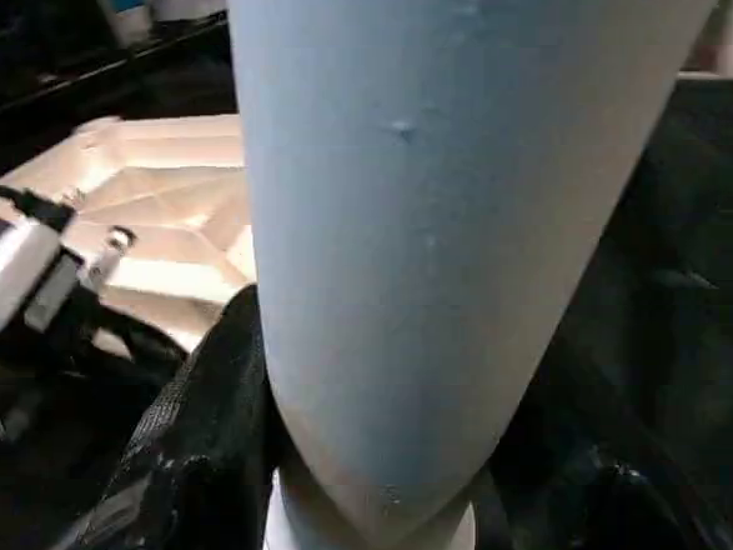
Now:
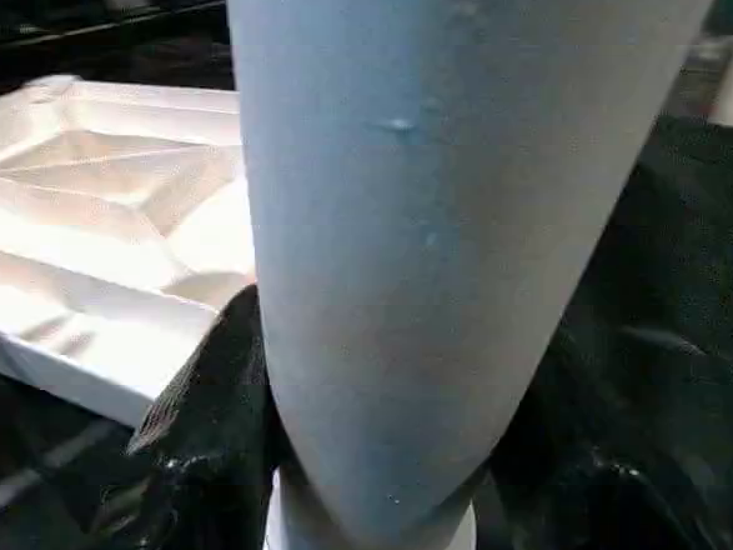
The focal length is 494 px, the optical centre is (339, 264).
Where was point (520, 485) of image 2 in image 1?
on the gripper
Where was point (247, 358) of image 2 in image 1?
on the gripper
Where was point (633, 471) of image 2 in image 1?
on the gripper
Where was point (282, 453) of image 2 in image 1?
on the gripper
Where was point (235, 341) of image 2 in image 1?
on the gripper
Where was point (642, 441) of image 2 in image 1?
on the gripper
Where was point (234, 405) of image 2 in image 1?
on the gripper
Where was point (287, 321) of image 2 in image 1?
on the gripper
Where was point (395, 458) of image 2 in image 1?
on the gripper
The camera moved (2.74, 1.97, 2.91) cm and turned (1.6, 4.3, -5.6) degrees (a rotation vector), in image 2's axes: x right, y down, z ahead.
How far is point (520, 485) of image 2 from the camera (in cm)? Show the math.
In image 1: it moves with the camera, so can't triangulate
Depth ≈ 7.2 cm
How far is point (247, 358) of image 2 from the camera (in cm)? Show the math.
In image 1: it moves with the camera, so can't triangulate
Depth ≈ 7.2 cm
